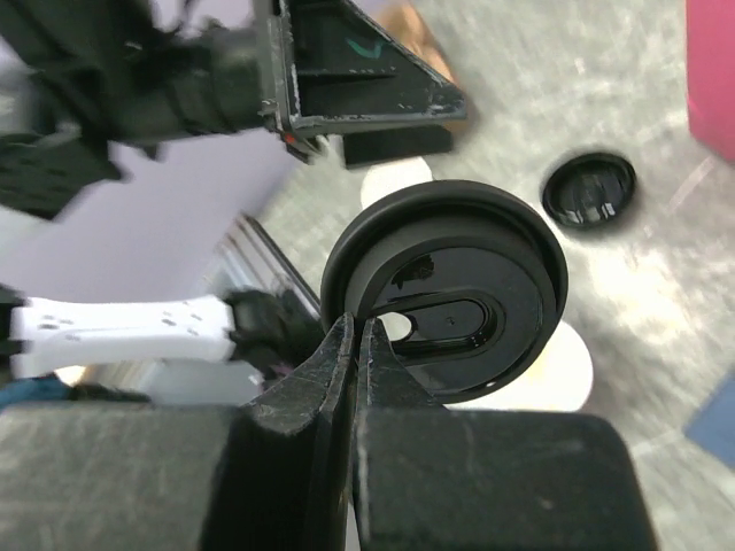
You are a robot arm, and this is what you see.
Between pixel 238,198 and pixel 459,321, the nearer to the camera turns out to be pixel 459,321.
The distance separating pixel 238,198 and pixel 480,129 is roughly 43.3cm.
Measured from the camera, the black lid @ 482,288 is 14.7cm away.
